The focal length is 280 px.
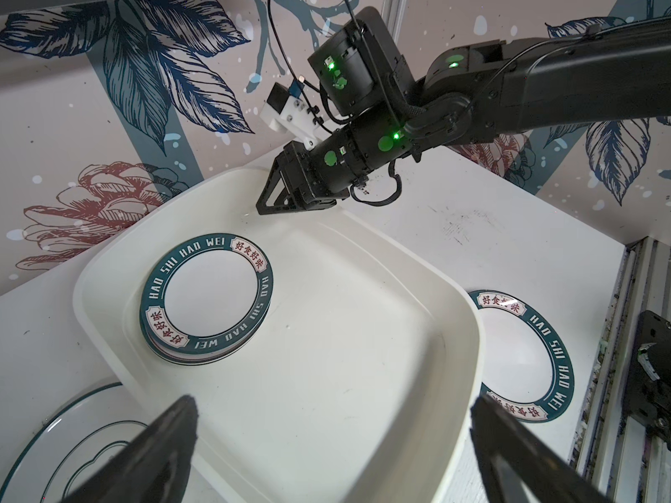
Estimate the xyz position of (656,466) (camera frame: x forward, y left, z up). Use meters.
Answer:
(0.367, -0.407, -0.254)

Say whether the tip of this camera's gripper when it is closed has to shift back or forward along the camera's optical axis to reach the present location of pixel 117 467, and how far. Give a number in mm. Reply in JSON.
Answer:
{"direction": "back", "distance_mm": 30}

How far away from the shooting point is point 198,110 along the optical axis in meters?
0.504

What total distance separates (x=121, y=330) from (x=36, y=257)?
205 millimetres

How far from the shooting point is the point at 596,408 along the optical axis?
412 millimetres

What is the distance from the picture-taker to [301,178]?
31.0cm

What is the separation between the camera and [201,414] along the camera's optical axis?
35.1cm

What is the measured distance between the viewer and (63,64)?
345 mm

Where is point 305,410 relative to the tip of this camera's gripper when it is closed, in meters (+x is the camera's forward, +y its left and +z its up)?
(0.268, 0.037, -0.140)

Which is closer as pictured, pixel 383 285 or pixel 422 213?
pixel 383 285

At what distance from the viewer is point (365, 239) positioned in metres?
0.444

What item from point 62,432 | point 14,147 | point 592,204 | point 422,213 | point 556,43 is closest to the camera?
point 556,43

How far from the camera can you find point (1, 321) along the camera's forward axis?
0.390 meters

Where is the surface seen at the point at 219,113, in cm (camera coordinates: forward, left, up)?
(53.7, 22.2, 24.9)

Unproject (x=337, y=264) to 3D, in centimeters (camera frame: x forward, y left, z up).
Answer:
(48.7, -0.3, -2.1)

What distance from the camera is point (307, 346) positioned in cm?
40.9

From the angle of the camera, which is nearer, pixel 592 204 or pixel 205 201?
pixel 205 201

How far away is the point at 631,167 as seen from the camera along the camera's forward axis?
562 mm

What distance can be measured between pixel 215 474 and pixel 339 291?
26.9 centimetres

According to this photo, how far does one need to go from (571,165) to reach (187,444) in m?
0.817

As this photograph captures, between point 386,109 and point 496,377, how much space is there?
37.3 centimetres

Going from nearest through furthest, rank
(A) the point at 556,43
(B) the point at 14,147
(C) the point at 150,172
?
(A) the point at 556,43 < (B) the point at 14,147 < (C) the point at 150,172

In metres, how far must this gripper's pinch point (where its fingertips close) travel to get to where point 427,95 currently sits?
0.243

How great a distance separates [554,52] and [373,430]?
0.394 m

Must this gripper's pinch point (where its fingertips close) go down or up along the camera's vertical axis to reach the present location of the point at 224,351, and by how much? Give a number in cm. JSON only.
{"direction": "down", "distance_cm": 7.4}

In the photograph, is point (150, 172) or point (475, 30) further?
point (475, 30)

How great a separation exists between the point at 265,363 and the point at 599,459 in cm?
45.0
